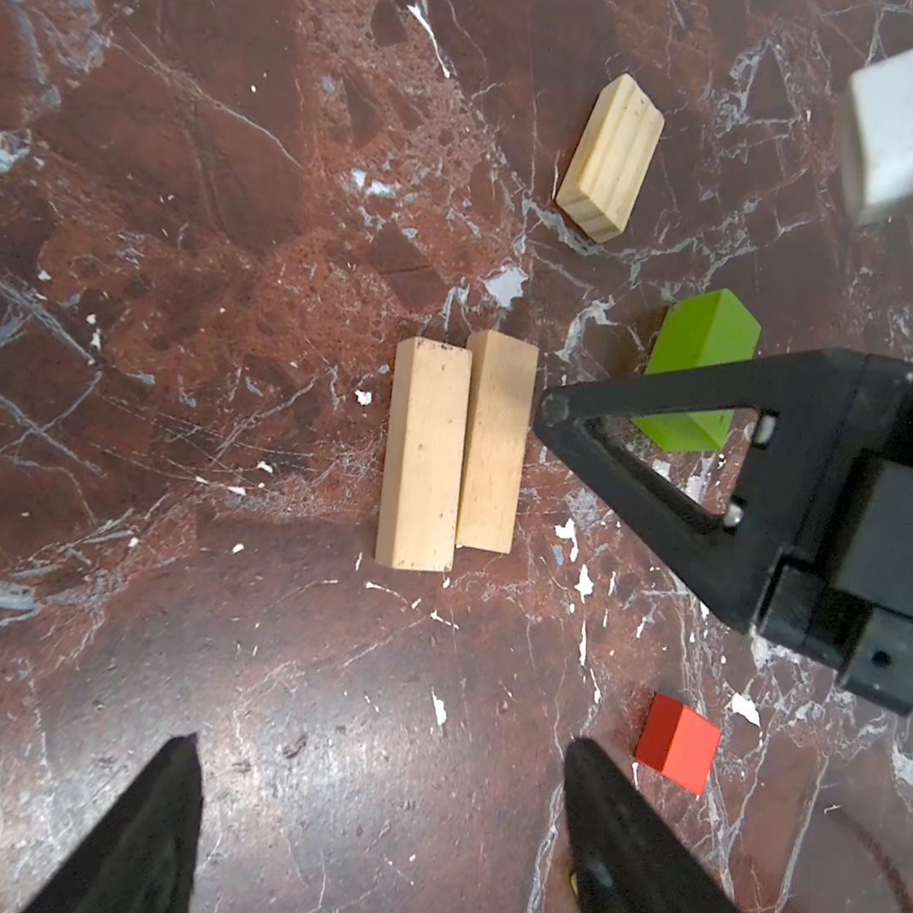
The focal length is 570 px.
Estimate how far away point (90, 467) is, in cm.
16.4
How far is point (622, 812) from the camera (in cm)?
7.5
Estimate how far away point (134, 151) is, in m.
0.171
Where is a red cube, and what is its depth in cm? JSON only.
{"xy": [675, 752], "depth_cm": 25.1}
